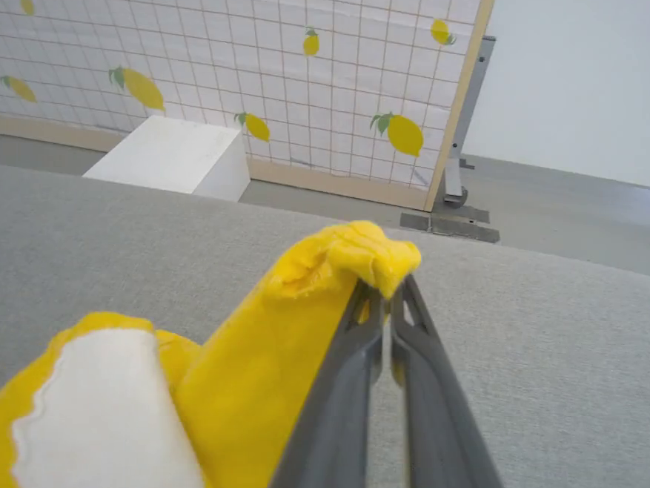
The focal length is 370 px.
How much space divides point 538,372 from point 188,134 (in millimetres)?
817

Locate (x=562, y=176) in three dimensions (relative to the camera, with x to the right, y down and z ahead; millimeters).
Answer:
(702, -201, 993)

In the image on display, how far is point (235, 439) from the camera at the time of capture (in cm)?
12.7

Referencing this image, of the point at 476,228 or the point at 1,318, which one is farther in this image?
the point at 476,228

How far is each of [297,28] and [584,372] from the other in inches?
26.84

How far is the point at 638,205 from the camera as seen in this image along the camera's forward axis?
91.6cm

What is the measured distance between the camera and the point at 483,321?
28.0cm

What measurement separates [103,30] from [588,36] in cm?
96.3

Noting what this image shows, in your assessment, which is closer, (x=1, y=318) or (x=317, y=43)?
(x=1, y=318)

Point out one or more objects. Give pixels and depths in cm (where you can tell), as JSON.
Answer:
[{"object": "white box", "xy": [170, 158], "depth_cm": 78.3}, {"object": "garment", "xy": [255, 347]}]

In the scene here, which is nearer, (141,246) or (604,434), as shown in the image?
(604,434)

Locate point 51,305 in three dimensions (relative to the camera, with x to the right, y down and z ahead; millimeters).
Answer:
(-198, 45, 287)

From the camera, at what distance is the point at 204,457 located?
129mm

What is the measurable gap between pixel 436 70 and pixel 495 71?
0.663 ft

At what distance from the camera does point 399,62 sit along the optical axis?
650mm

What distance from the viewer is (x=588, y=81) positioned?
0.70m

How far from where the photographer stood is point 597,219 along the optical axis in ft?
2.90

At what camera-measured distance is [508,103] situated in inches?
30.91
